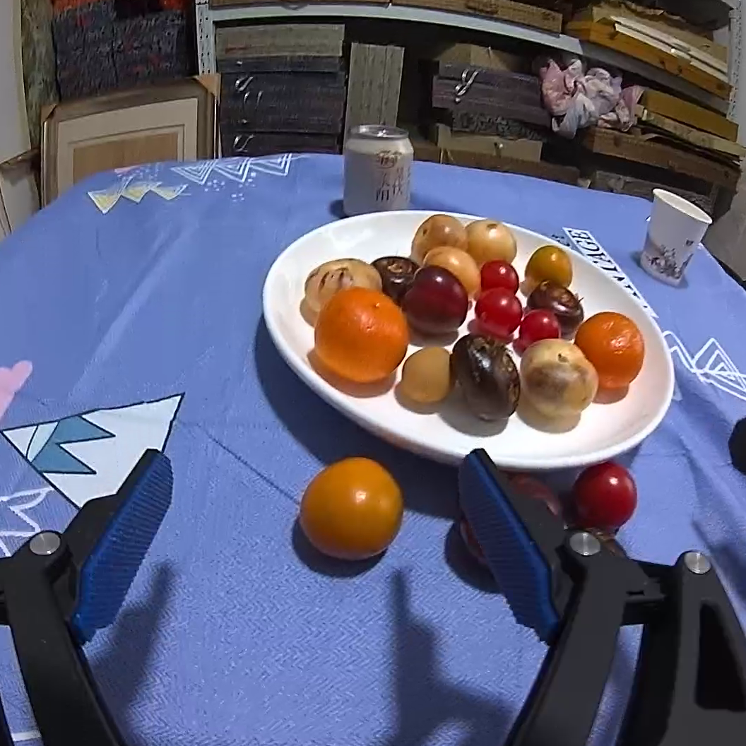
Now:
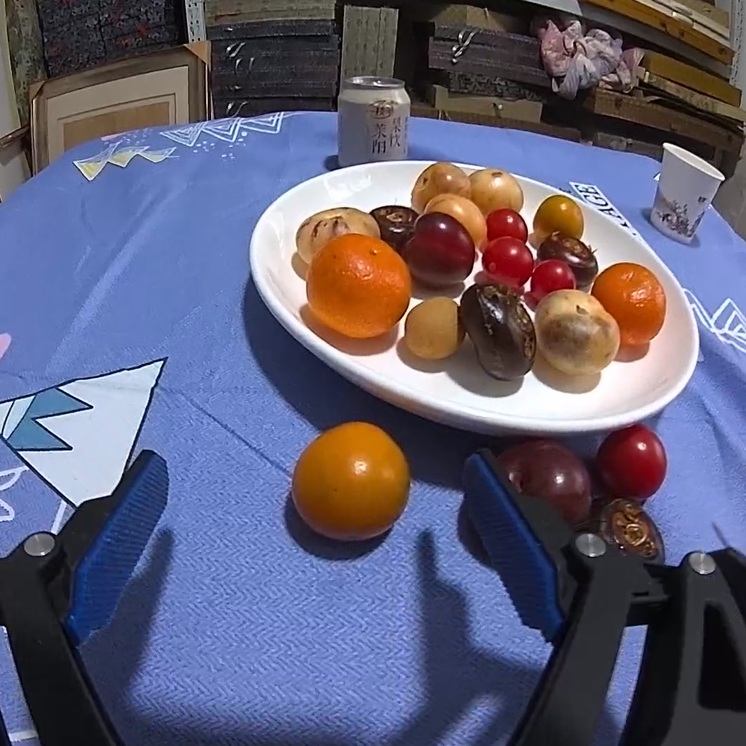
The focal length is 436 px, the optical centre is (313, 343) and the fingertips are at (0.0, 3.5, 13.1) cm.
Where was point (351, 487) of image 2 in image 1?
[352, 513]
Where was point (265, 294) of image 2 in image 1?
[276, 338]
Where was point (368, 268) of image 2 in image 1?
[370, 321]
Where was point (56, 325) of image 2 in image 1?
[76, 356]
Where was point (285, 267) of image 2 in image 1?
[294, 313]
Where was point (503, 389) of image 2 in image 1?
[489, 430]
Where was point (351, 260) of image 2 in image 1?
[355, 313]
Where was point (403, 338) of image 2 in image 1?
[400, 383]
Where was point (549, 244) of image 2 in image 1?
[538, 294]
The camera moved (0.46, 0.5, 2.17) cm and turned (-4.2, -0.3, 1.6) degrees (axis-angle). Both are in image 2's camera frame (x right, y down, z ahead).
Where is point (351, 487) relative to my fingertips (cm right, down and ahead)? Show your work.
Match in image 1: (352, 513)
Lens distortion: too large to triangulate
Depth ~ 12.4 cm
Right of the camera ~ 1.1 cm
Down from the camera ~ 4.3 cm
Offset = (right, down, depth) - fingertips = (1.1, 4.3, 12.4) - (0.0, 3.5, 13.1) = (1.1, 0.8, -0.7) cm
If I closed now, would that point be between the fingertips? yes
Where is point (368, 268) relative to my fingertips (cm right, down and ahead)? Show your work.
Match in image 1: (370, 321)
Lens distortion: small
Corrected for the turn = (370, 321) rotated by (4.2, 0.3, -1.6) degrees = (372, 287)
Shift in y = 287 - 268 = 19 px
Pixels from centre = 287 - 343 = -56 px
Depth = (focal length * move down - pixels from centre * move ahead) / shift = (436 * 0.5 - (-56) * 2.17) / 19 = (218 - (-121.52)) / 19 = 339.52 / 19 = 17.9 cm
Right of the camera = (x - centre x) * depth / focal length = (368 - 313) * 17.9 / 436 = 2.3 cm
Down from the camera = (y - centre y) * depth / focal length = (268 - 343) * 17.9 / 436 = -3.1 cm
Offset = (right, down, depth) - fingertips = (2.3, -3.1, 17.9) - (0.0, 3.5, 13.1) = (2.3, -6.6, 4.8) cm
If I closed now, would that point be between the fingertips? no
